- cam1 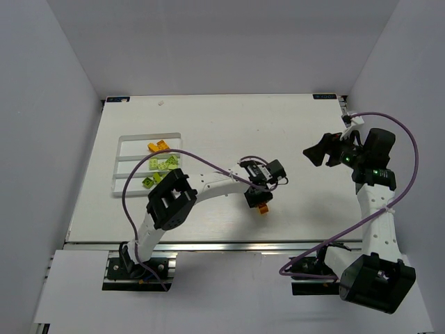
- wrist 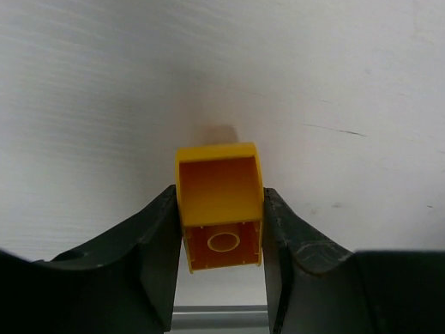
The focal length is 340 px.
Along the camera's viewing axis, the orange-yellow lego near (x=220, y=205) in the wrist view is 13 centimeters out.
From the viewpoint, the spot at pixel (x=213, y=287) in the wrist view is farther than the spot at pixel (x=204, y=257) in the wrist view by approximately 8 centimeters.
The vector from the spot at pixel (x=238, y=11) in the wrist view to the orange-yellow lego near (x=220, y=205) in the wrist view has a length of 7 centimeters.
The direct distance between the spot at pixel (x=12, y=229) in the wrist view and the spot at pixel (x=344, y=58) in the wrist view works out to 18 centimeters.
